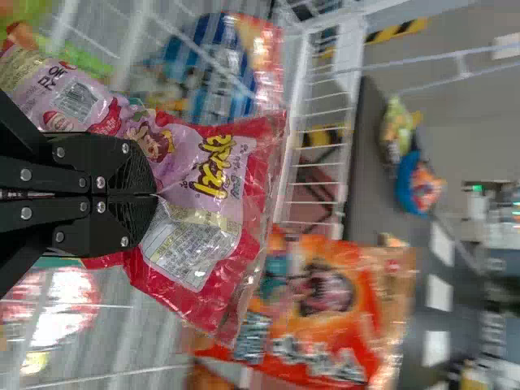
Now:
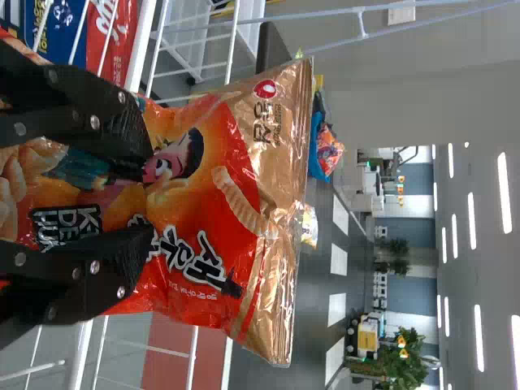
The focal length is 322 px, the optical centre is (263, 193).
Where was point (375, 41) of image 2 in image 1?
[478, 80]
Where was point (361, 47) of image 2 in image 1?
[463, 85]
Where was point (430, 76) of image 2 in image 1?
out of view
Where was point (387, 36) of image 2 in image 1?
[492, 75]
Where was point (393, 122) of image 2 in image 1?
[501, 156]
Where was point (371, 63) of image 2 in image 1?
[474, 100]
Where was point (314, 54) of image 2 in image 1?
[411, 93]
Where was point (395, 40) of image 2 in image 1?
[502, 76]
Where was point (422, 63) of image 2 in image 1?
out of view
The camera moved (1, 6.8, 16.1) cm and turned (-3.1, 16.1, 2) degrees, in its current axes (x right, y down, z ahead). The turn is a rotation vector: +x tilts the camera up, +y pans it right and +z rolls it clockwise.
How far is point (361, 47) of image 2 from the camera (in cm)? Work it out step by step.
In image 1: (463, 85)
Lens distortion: small
With the camera's turn undone = (463, 85) rotated by (3.1, -16.1, -2) degrees = (353, 74)
Disparity in y = 74 − 47 = 27 px
Pixels from centre = 74 − 193 = -119 px
Depth = (focal length × move down − pixels from centre × move ahead) ÷ disparity = (322 × 6.8 − (-119) × 16.1) ÷ 27 = (2189.6 − (-1915.9)) ÷ 27 = 4105.5 ÷ 27 = 152.1 cm
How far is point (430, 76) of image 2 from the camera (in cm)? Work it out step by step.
In image 1: out of view, so can't triangulate
Depth ≈ 140.2 cm
